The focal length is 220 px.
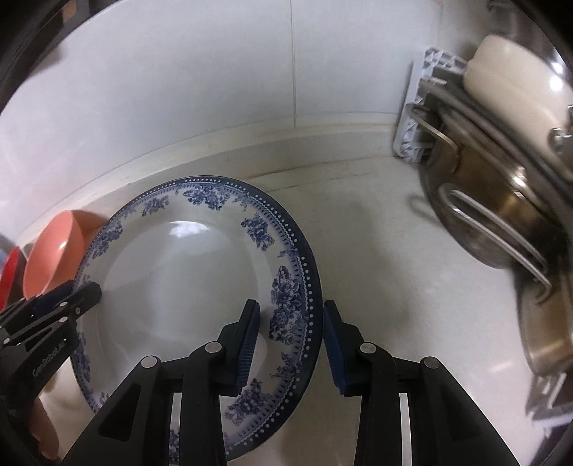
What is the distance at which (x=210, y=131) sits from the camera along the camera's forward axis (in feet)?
0.63

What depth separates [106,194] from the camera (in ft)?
0.61

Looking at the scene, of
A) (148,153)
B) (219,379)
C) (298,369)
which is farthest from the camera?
(148,153)

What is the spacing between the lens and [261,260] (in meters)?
0.14

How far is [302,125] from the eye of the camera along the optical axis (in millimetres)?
208

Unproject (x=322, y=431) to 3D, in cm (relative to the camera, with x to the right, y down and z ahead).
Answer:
(2.2, 12.3, 10.7)

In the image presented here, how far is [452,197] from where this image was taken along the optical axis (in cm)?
12.3

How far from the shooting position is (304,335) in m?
0.10

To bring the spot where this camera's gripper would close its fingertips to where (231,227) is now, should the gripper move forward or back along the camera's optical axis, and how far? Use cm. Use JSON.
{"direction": "forward", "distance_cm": 2.4}

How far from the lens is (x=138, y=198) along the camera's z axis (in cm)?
16.4

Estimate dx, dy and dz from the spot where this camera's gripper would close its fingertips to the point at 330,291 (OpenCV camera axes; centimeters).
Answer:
(3.0, -0.1, 3.4)

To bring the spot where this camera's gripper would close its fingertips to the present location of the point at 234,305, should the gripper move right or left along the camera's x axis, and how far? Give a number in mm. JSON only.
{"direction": "left", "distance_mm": 35}

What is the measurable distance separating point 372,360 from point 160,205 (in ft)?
0.61

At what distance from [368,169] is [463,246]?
0.14 m

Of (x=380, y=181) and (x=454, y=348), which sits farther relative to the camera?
(x=380, y=181)

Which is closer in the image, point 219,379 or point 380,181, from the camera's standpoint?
point 219,379

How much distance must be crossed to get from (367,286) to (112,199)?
0.934 feet

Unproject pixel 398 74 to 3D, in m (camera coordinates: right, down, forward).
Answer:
(0.121, -0.190, 0.168)

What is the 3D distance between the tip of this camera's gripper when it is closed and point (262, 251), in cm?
3.9

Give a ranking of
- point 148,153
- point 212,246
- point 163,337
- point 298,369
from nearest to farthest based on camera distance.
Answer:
point 298,369 → point 163,337 → point 212,246 → point 148,153

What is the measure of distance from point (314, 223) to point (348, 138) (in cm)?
11.4

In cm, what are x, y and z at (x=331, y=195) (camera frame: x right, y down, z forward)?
(4.3, -5.0, 21.8)

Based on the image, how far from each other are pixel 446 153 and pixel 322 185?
134 millimetres

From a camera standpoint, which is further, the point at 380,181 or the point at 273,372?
the point at 380,181

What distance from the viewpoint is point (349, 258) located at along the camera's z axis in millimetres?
178

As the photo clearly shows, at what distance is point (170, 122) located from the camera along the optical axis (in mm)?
167

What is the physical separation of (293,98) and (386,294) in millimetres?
198
